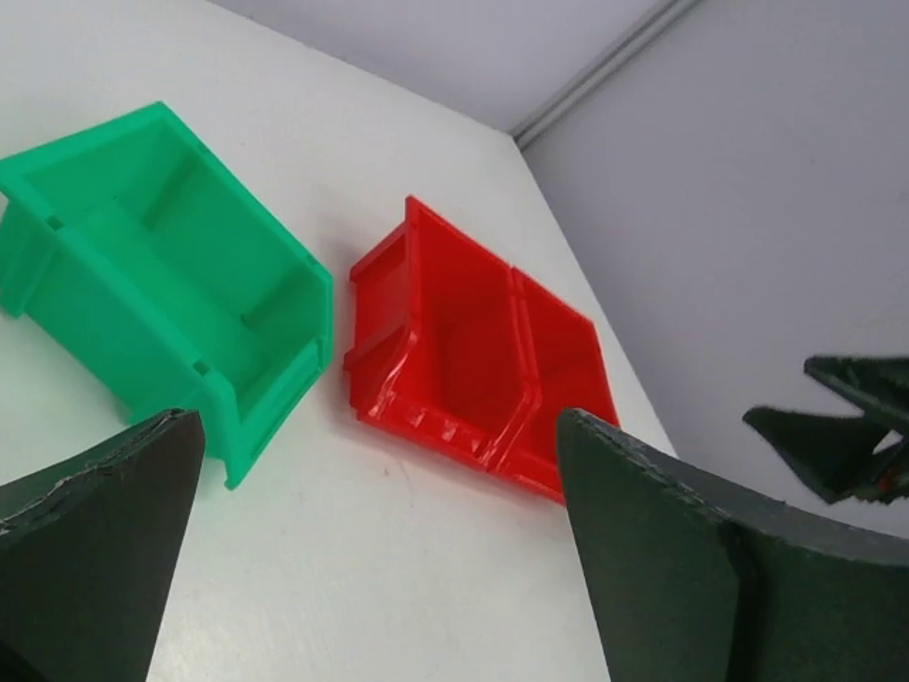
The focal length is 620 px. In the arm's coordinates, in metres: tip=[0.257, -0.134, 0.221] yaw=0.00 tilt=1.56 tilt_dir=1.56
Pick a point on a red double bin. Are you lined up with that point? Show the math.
Red double bin: pixel (472, 361)
Spot straight below the gripper: (86, 615)
Gap right in the picture: about 0.236 m
Gap up in the picture: about 0.240 m
Picture right, in the arm's axes = (cos(yaw), sin(yaw)) = (cos(0.00), sin(0.00)) = (1.000, 0.000)
Picture up, in the arm's axes = (-sin(yaw), cos(yaw)) = (0.000, 1.000)
Move = gap right * picture right + gap up * picture up = 0.236 * (1.000, 0.000) + 0.240 * (0.000, 1.000) = (0.236, 0.240) m
New position = tip + move = (0.257, -0.134) + (0.236, 0.240) = (0.493, 0.106) m
Distance to move = sqrt(0.236^2 + 0.240^2) = 0.337 m
Lined up (within 0.02 m)? 0.337 >= 0.02, so no
